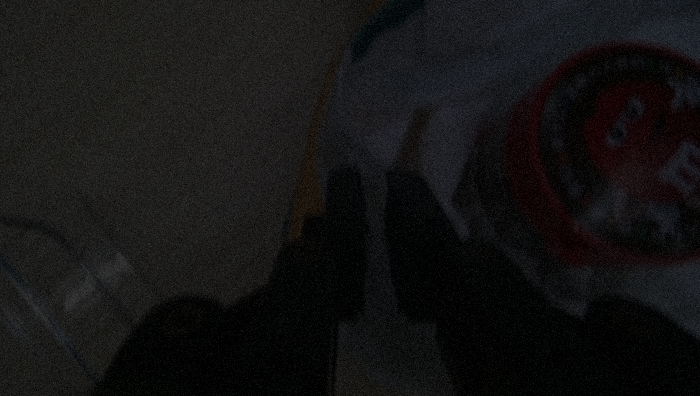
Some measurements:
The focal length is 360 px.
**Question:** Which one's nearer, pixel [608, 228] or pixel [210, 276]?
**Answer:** pixel [608, 228]

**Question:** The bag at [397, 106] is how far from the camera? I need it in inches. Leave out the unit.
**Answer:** 4.9

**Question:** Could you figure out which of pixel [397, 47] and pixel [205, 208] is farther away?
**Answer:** pixel [205, 208]

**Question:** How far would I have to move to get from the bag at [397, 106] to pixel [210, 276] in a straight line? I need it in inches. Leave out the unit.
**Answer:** 4.4

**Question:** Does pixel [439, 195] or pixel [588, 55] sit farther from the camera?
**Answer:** pixel [439, 195]

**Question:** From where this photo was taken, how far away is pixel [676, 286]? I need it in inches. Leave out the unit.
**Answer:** 4.7

